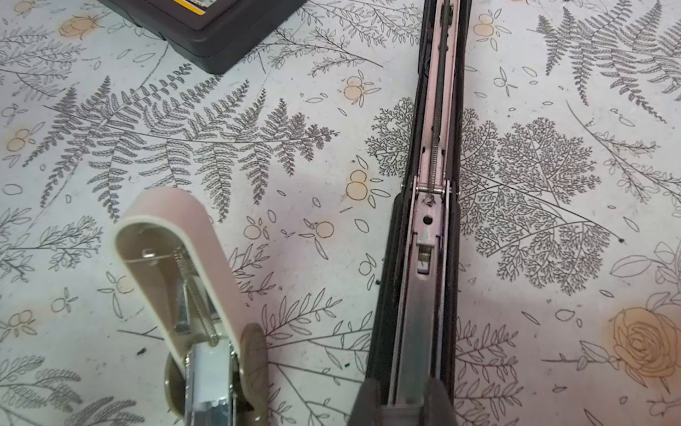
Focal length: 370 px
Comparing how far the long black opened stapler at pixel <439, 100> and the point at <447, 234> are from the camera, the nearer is the point at <447, 234>.
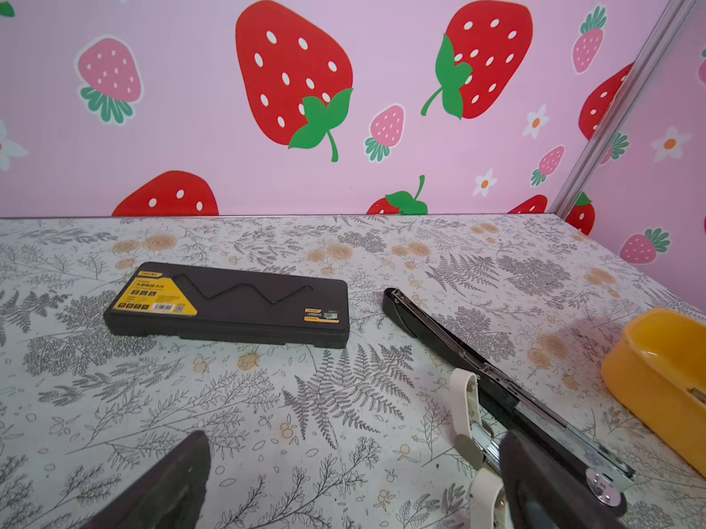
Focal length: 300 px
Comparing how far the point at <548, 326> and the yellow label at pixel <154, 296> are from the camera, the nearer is the yellow label at pixel <154, 296>.
